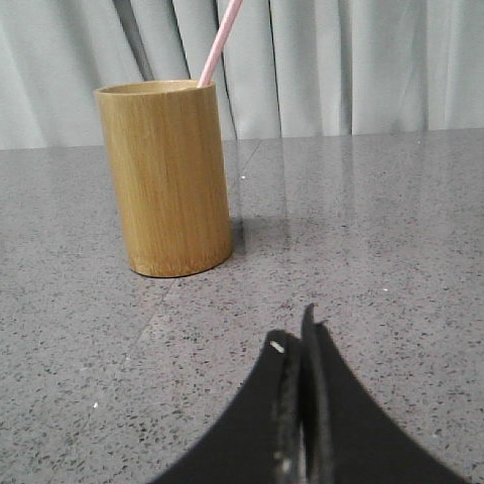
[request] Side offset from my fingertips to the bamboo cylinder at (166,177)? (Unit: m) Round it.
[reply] left: 0.09m
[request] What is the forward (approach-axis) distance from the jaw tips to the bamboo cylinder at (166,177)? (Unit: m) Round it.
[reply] 0.22m
